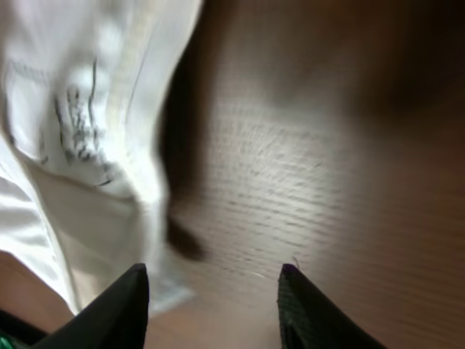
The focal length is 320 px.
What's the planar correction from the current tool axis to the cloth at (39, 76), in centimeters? 8.2 centimeters to the left / 5.2 centimeters up
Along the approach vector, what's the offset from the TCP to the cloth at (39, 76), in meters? roughly 0.080 meters
